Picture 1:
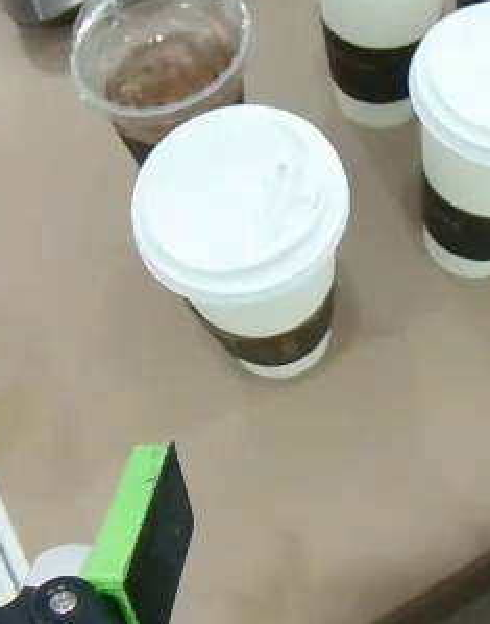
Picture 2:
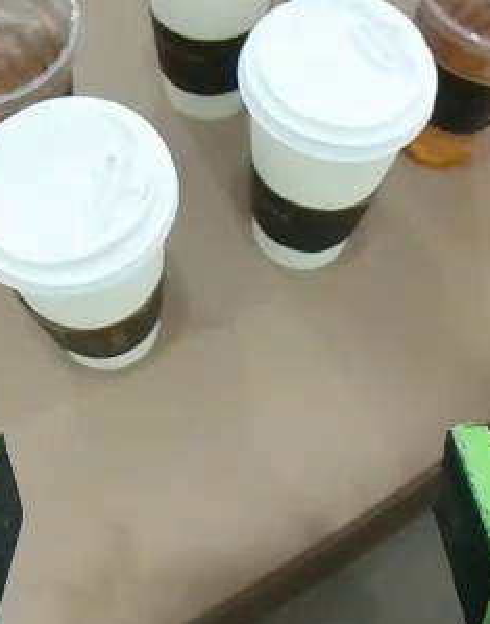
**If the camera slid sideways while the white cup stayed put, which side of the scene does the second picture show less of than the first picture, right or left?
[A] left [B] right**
[A]

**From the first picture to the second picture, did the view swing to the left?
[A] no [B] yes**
[A]

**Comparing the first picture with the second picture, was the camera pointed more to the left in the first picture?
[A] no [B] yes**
[B]

